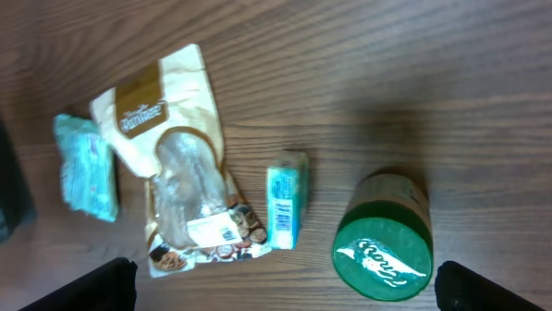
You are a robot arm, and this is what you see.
> In the image, is the small teal box located at (288,167) down or up with respect to the green-lidded jar?
up
> which way from the green-lidded jar is the gripper in the image, left or right?
left
> Pick the green-lidded jar as your reference: is the small teal box located at (288,167) to the left or to the right in the frame?
left
